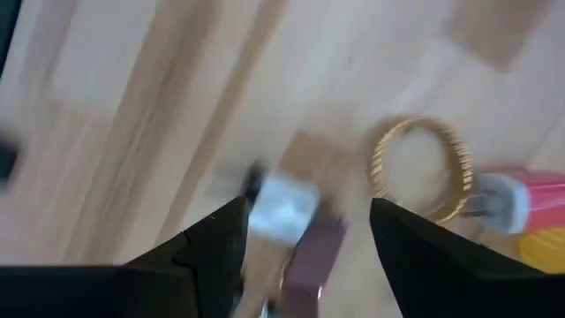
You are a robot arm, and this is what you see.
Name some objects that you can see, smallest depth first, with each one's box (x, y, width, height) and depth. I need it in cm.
1. pink and yellow object: [478, 170, 87, 103]; 14.1 cm
2. dark brown block: [282, 211, 63, 107]; 16.1 cm
3. gold ring bracelet: [369, 117, 103, 106]; 16.3 cm

